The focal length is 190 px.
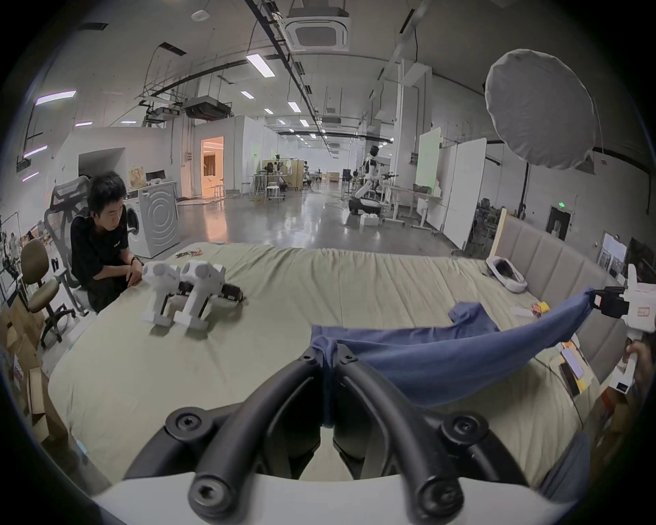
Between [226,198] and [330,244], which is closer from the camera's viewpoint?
[330,244]

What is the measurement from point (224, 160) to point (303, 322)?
727.8 cm

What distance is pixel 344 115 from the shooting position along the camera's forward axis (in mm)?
5821

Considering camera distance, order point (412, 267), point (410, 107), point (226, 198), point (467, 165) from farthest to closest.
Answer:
point (226, 198)
point (410, 107)
point (467, 165)
point (412, 267)

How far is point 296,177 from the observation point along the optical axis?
6232mm

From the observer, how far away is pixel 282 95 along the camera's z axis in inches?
192.79

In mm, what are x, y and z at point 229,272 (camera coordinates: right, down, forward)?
(-398, 37, 720)

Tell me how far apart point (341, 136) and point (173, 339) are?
7177 millimetres

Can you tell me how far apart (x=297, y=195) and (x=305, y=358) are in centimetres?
632.4

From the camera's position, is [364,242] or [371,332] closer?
[371,332]

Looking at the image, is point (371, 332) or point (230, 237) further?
point (230, 237)

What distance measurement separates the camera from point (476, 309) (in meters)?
0.532

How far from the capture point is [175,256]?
2.703ft

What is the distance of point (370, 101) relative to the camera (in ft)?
17.424

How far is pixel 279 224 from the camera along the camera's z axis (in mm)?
3294

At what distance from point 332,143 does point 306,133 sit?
98.3cm

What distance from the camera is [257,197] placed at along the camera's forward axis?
17.303ft

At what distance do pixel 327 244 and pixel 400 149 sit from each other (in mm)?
4378

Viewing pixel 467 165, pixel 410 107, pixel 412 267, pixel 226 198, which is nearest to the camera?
pixel 412 267

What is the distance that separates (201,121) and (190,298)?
26.535 feet

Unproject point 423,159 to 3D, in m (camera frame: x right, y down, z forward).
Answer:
(2.109, -2.302, 3.569)

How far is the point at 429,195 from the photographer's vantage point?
10.748 feet

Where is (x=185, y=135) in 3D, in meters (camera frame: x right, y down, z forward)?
(-4.958, -4.474, 4.566)
